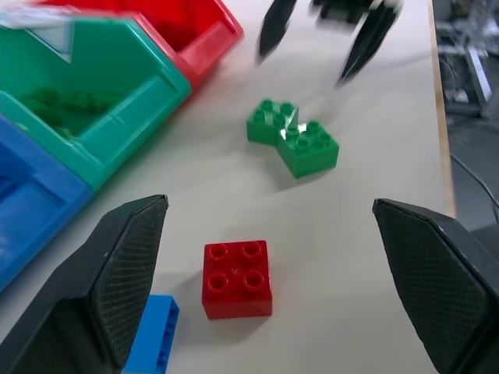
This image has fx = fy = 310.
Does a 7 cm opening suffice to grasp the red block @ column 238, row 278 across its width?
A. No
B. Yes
B. Yes
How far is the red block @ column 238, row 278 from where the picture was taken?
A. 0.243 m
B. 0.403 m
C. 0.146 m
C. 0.146 m
